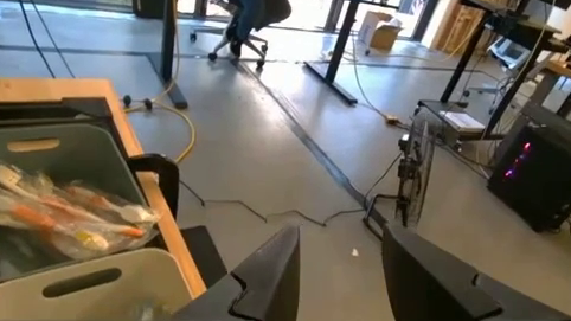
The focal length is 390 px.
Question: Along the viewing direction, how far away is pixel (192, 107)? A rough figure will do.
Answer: About 243 cm from the camera.

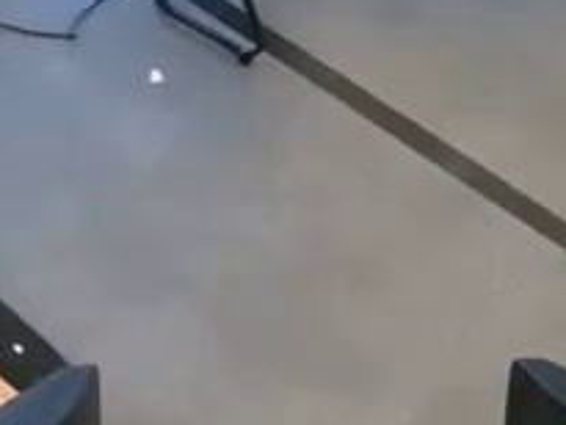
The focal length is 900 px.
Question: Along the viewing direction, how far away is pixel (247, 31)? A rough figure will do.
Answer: About 197 cm from the camera.

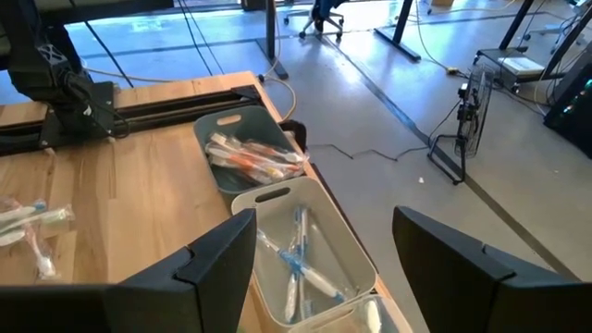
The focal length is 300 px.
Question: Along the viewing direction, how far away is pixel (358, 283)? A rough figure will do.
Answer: About 40 cm from the camera.

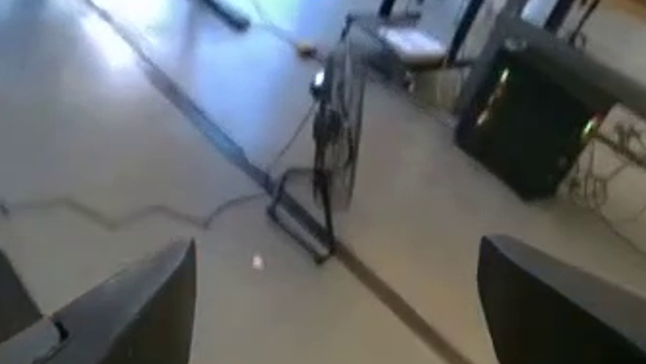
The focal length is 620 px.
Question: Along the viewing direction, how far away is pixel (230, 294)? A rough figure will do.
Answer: About 172 cm from the camera.

